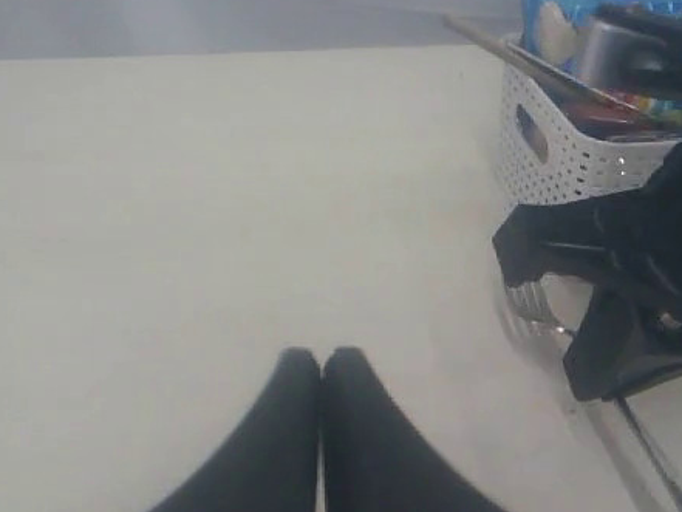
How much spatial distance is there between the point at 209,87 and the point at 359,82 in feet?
0.398

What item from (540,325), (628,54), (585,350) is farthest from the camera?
(540,325)

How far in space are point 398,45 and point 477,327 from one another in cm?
37.6

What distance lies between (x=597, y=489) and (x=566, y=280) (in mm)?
119

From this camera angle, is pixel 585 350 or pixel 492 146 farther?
pixel 492 146

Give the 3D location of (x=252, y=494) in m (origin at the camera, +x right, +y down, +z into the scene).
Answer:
(-0.008, 0.023, 0.074)

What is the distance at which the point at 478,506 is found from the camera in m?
0.073

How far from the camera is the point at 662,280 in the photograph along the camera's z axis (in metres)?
0.266

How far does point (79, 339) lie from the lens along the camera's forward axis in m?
0.385

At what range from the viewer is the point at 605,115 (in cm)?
41.5

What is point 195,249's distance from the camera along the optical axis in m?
0.441

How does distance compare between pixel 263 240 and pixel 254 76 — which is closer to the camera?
pixel 263 240

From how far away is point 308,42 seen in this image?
2.289ft

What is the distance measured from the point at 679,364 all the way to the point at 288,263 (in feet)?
0.714

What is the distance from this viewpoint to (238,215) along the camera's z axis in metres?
0.467

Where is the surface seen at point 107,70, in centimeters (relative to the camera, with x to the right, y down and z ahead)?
(-19.2, -15.3, 61.8)

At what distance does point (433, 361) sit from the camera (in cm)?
37.6

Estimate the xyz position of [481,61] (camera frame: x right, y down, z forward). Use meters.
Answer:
(0.122, -0.169, 0.653)

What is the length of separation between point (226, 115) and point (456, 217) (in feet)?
0.661

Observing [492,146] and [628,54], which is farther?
[492,146]

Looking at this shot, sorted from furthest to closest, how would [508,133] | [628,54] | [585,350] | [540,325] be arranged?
[508,133]
[540,325]
[585,350]
[628,54]

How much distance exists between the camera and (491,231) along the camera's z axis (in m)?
0.460
